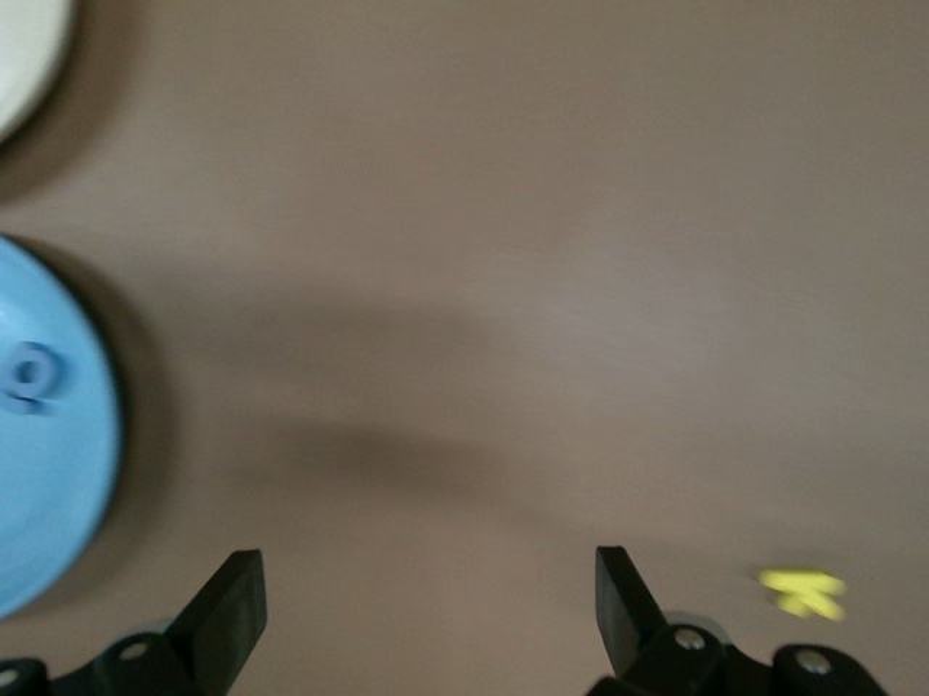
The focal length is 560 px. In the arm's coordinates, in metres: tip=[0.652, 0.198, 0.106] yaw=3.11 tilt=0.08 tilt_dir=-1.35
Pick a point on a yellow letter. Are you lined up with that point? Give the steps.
Yellow letter: pixel (803, 590)
Going straight down, the gripper lands at: (448, 465)
Error right in the image ≈ 0.173 m
Error up in the image ≈ -0.064 m
Image right, in the arm's axes = (cos(yaw), sin(yaw)) = (cos(3.11), sin(3.11)) = (-1.000, 0.032)
Image up, in the arm's axes = (-sin(yaw), cos(yaw)) = (-0.032, -1.000)
Move = error right * image right + error up * image up = 0.173 * (-1.000, 0.032) + (-0.064) * (-0.032, -1.000) = (-0.171, 0.070) m
New position = tip + move = (0.652, 0.198) + (-0.171, 0.070) = (0.481, 0.268) m
Length of the move = sqrt((-0.171)^2 + 0.070^2) = 0.185 m
Lined up (within 0.02 m)? 0.185 >= 0.02, so no
